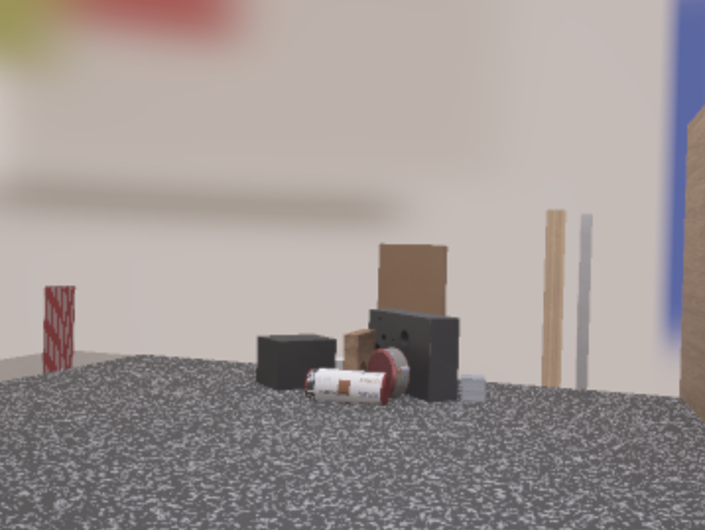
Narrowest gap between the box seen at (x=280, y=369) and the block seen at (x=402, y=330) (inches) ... 3.3
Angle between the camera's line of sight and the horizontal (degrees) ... 0
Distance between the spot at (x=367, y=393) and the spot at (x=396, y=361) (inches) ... 3.5
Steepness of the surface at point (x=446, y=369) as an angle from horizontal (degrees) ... 90
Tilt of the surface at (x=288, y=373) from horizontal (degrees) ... 90
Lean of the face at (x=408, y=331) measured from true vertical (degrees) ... 5
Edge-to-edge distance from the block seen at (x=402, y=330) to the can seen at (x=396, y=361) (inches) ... 0.9
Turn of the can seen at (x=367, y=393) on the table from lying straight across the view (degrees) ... 16
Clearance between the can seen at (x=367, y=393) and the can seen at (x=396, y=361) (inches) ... 0.4
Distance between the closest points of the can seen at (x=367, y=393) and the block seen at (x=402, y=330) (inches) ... 2.7
